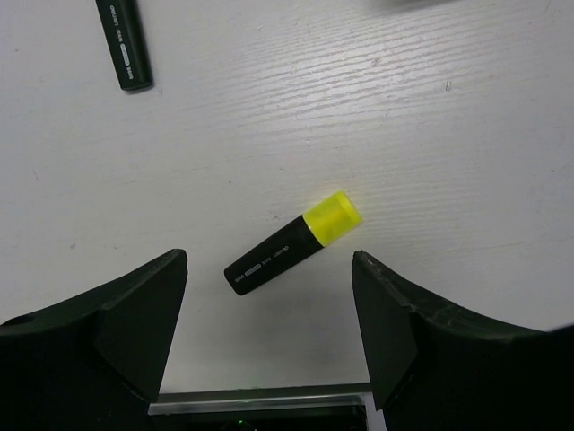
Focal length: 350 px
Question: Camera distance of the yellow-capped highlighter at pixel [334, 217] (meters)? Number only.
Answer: 0.234

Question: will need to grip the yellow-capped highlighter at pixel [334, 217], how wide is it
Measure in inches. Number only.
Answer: 1.1

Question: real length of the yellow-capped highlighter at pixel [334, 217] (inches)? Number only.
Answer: 4.1

